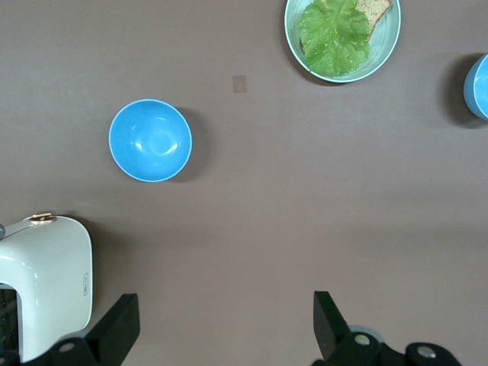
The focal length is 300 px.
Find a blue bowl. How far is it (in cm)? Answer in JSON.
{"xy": [149, 133], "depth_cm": 52.5}
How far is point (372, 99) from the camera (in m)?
0.539
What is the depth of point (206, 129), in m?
0.537
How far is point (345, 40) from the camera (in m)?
0.490
